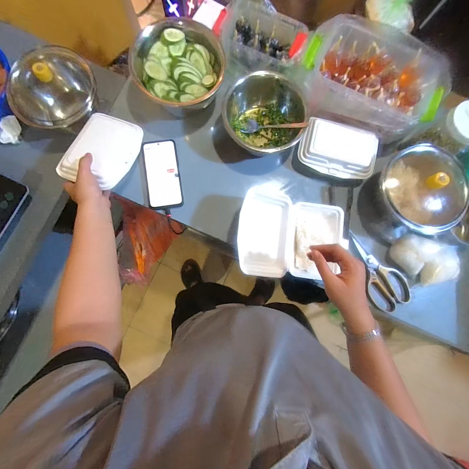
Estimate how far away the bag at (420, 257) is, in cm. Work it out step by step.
Edges: (388, 251), (459, 272)
Physical span across the view ≈ 17.7 cm
Span in the image = √((459 - 388)² + (272 - 251)²) = 74 px
Focal length ≈ 230 px
Distance from the camera = focal length × physical span / span in the image = 230 × 17.7 / 74 = 55.0 cm
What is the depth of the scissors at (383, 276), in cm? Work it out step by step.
Edges: (350, 230), (375, 308)
Physical span across the view ≈ 20.2 cm
Span in the image = √((375 - 350)² + (308 - 230)²) = 82 px
Distance from the camera = focal length × physical span / span in the image = 230 × 20.2 / 82 = 56.7 cm
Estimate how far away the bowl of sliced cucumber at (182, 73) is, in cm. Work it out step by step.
Edges: (179, 18), (179, 116)
Physical span across the view ≈ 23.7 cm
Span in the image = 116 - 18 = 98 px
Distance from the camera = focal length × physical span / span in the image = 230 × 23.7 / 98 = 55.6 cm
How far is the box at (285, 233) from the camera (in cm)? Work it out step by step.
Edges: (237, 241), (347, 241)
Physical span across the view ≈ 25.0 cm
Span in the image = 347 - 237 = 110 px
Distance from the camera = focal length × physical span / span in the image = 230 × 25.0 / 110 = 52.3 cm
